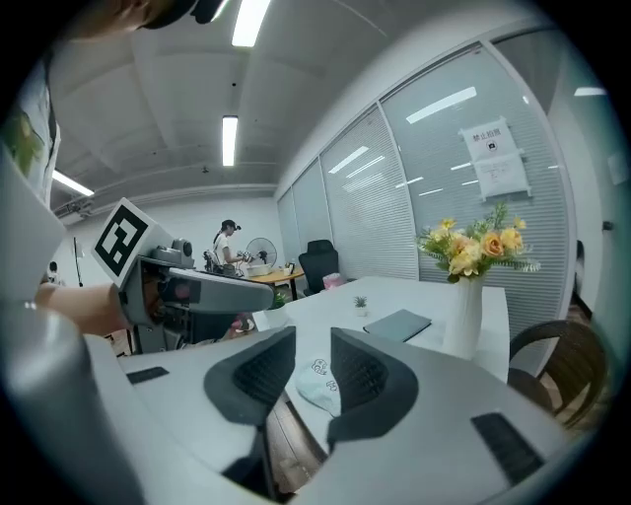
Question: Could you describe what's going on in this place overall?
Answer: This is an office-like room with white tables, frosted or blind-covered glass partitions and strip lights on the ceiling. A gripper with two dark jaws is in the foreground, with a second device bearing a black-and-white square marker to its left. In the background, someone in a dark cap stands near a wooden table and a fan.

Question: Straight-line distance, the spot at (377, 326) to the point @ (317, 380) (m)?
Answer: roughly 0.32 m

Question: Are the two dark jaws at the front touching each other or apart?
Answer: Apart, with a gap between them

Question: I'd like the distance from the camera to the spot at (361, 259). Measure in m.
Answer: roughly 1.57 m

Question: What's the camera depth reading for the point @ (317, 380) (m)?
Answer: roughly 0.25 m

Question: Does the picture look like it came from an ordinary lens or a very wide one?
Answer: A very wide, fisheye-style lens

